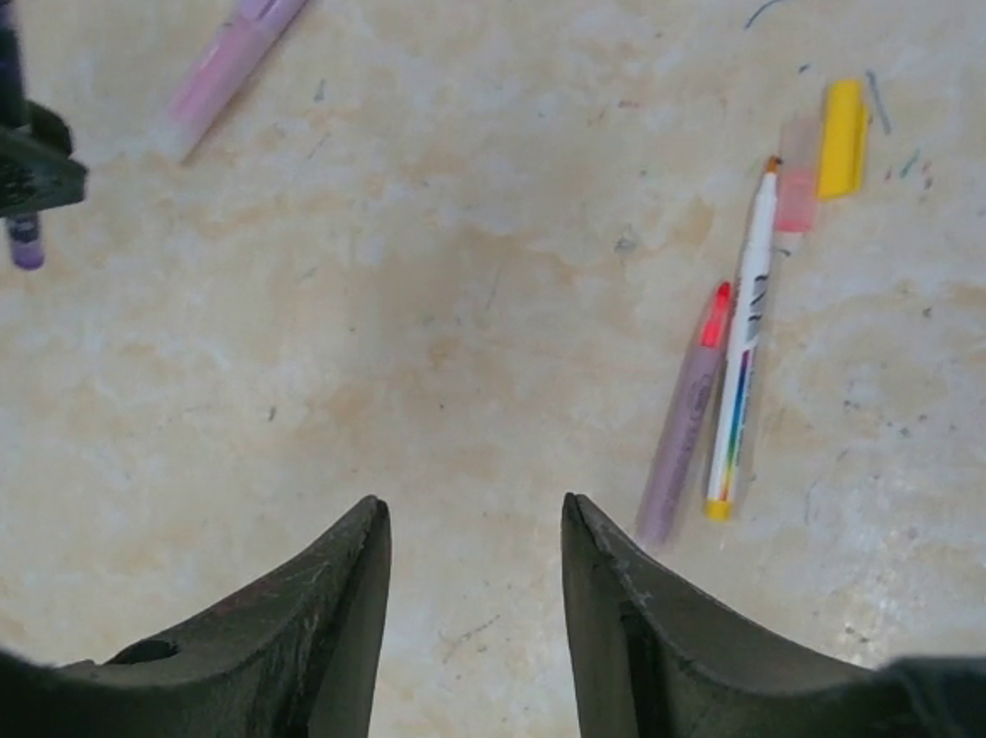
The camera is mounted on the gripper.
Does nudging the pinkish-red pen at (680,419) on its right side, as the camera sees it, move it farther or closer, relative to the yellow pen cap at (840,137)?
farther
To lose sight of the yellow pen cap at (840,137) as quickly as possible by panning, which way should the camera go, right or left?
left
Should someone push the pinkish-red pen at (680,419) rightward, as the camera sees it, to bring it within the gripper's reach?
no
